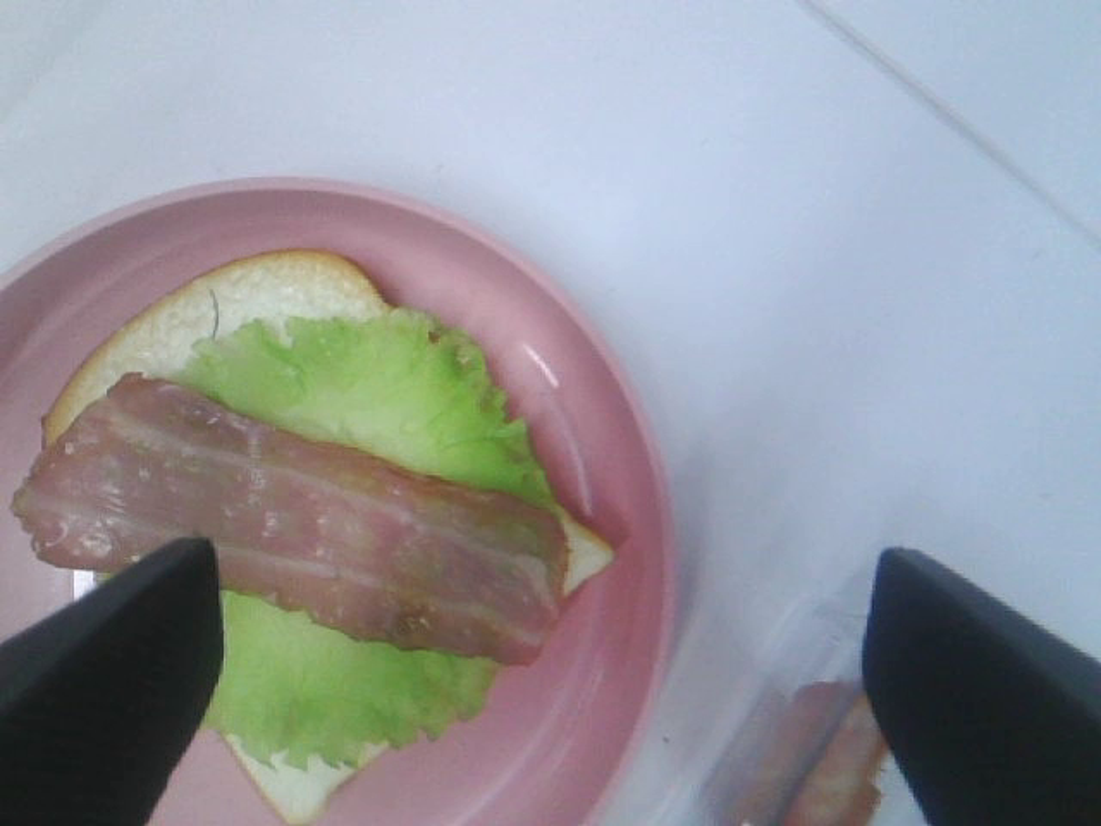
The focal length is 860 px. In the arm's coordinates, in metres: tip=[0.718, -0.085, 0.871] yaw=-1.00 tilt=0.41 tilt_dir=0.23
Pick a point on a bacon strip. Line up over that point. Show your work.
Bacon strip: pixel (410, 560)
Spot straight below the gripper: (482, 508)
Error right in the picture: about -0.019 m
Error up in the picture: about -0.013 m
Picture right, in the arm's axes = (cos(yaw), sin(yaw)) = (cos(-1.00), sin(-1.00)) = (0.540, -0.841)
Picture up, in the arm's axes = (-sin(yaw), cos(yaw)) = (0.841, 0.540)
Move = error right * picture right + error up * picture up = -0.019 * (0.540, -0.841) + (-0.013) * (0.841, 0.540) = (-0.021, 0.009) m
Target = tip + move = (0.718, -0.085) + (-0.021, 0.009) = (0.697, -0.076) m
Length of the move = sqrt((-0.021)^2 + 0.009^2) = 0.023 m
Lined up before moving (within 0.02 m)? 0.023 >= 0.02, so no
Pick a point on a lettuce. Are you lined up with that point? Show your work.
Lettuce: pixel (396, 386)
Spot straight below the gripper: (482, 508)
Error right in the picture: about -0.023 m
Error up in the picture: about 0.031 m
Picture right, in the arm's axes = (cos(yaw), sin(yaw)) = (cos(-1.00), sin(-1.00)) = (0.540, -0.841)
Picture up, in the arm's axes = (-sin(yaw), cos(yaw)) = (0.841, 0.540)
Move = error right * picture right + error up * picture up = -0.023 * (0.540, -0.841) + 0.031 * (0.841, 0.540) = (0.014, 0.036) m
Target = tip + move = (0.718, -0.085) + (0.014, 0.036) = (0.732, -0.049) m
Length of the move = sqrt(0.014^2 + 0.036^2) = 0.039 m
Lined up (within 0.02 m)? 0.039 >= 0.02, so no
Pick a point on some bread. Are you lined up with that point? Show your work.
Bread: pixel (281, 284)
Spot straight below the gripper: (482, 508)
Error right in the picture: about -0.053 m
Error up in the picture: about 0.059 m
Picture right, in the arm's axes = (cos(yaw), sin(yaw)) = (cos(-1.00), sin(-1.00)) = (0.540, -0.841)
Picture up, in the arm's axes = (-sin(yaw), cos(yaw)) = (0.841, 0.540)
Move = error right * picture right + error up * picture up = -0.053 * (0.540, -0.841) + 0.059 * (0.841, 0.540) = (0.021, 0.076) m
Target = tip + move = (0.718, -0.085) + (0.021, 0.076) = (0.739, -0.009) m
Length of the move = sqrt(0.021^2 + 0.076^2) = 0.079 m
Lined up (within 0.02 m)? 0.079 >= 0.02, so no
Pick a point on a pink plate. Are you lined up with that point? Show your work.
Pink plate: pixel (541, 758)
Spot straight below the gripper: (482, 508)
Error right in the picture: about 0.019 m
Error up in the picture: about -0.073 m
Picture right, in the arm's axes = (cos(yaw), sin(yaw)) = (cos(-1.00), sin(-1.00)) = (0.540, -0.841)
Picture up, in the arm's axes = (-sin(yaw), cos(yaw)) = (0.841, 0.540)
Move = error right * picture right + error up * picture up = 0.019 * (0.540, -0.841) + (-0.073) * (0.841, 0.540) = (-0.051, -0.055) m
Target = tip + move = (0.718, -0.085) + (-0.051, -0.055) = (0.667, -0.140) m
Length of the move = sqrt((-0.051)^2 + (-0.055)^2) = 0.075 m
Lined up (within 0.02 m)? 0.075 >= 0.02, so no
